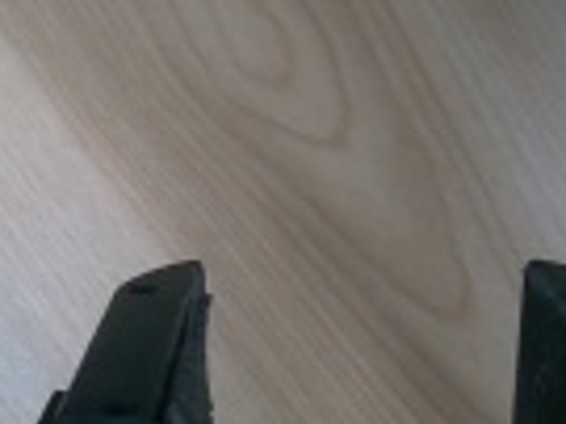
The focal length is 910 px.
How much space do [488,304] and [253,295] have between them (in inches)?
1.63

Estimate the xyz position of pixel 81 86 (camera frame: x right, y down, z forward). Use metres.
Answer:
(-0.034, -0.021, 0.156)

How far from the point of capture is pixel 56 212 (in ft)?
0.51

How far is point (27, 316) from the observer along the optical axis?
6.16 inches

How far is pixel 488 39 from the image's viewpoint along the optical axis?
15.9 cm

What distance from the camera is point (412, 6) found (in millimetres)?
159

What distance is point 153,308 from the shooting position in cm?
9.2

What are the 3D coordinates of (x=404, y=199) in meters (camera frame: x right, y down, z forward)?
(0.021, -0.002, 0.159)

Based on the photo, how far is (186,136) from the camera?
0.16 m

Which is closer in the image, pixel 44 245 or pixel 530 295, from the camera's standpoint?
pixel 530 295

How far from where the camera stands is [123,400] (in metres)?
0.07

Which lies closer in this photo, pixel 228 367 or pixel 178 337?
pixel 178 337

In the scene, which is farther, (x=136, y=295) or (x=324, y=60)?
(x=324, y=60)

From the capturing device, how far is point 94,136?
0.16 metres

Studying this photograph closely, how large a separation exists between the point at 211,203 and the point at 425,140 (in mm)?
39

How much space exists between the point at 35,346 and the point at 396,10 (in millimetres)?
85

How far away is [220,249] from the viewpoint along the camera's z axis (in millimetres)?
158

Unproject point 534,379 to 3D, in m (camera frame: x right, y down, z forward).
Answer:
(0.028, 0.019, 0.099)

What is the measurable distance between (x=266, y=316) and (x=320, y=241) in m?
0.02

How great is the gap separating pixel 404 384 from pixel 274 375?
0.02m
